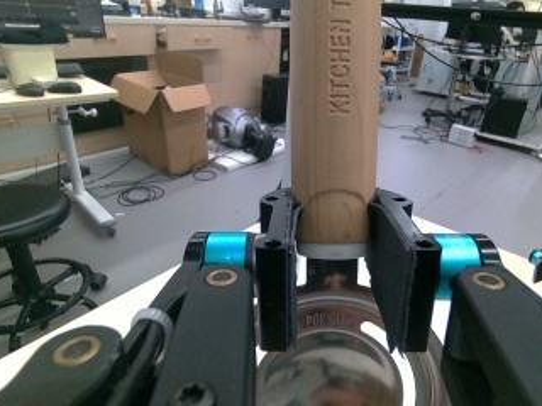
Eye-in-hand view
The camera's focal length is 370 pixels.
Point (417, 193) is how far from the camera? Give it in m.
I'd estimate 2.171m.
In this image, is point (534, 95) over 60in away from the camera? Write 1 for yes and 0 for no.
1
